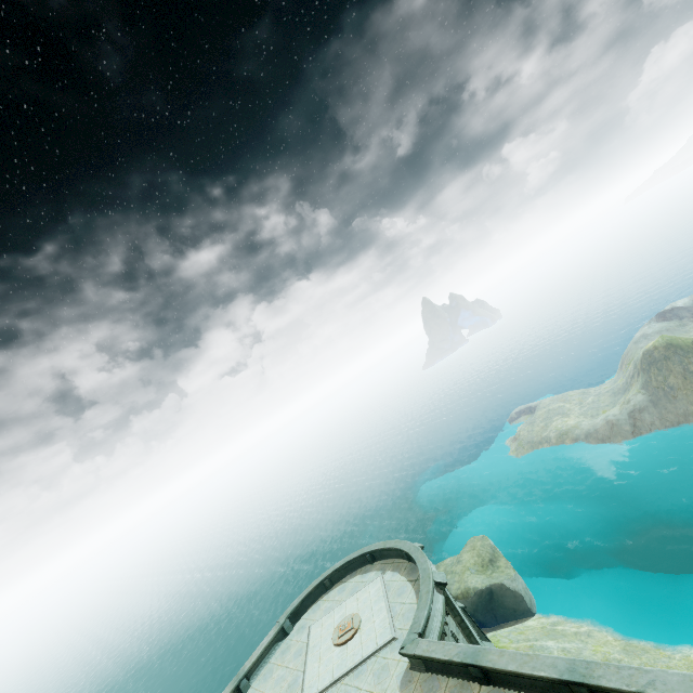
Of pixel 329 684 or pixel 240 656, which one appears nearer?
pixel 329 684

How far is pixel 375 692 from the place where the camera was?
15219mm

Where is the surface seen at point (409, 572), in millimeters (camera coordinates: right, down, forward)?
(3902, 13907, 21344)

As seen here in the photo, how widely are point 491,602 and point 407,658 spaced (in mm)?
14413

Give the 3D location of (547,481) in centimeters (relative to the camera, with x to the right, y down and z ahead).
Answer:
(2469, 1657, 4259)

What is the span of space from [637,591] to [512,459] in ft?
78.5

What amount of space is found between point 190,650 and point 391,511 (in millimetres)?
50010

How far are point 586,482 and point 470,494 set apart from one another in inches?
656

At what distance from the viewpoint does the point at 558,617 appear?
24.6 metres

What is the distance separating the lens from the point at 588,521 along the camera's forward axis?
34.4 meters

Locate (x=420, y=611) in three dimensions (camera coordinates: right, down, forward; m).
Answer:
(3.56, 12.70, 16.62)

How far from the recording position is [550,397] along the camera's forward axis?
55688 mm

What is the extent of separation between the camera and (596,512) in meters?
34.9

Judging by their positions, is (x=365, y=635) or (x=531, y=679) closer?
(x=531, y=679)

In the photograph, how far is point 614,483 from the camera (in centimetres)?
3681

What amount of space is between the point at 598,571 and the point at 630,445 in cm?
1479

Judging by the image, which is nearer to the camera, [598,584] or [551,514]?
[598,584]

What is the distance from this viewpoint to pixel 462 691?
13.0 metres

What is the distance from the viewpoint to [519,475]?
152ft

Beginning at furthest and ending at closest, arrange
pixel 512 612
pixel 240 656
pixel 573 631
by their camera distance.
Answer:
pixel 240 656 → pixel 512 612 → pixel 573 631

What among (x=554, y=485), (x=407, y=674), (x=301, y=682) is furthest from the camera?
(x=554, y=485)

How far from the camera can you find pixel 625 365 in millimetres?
48969

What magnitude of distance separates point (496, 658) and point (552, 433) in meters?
40.5
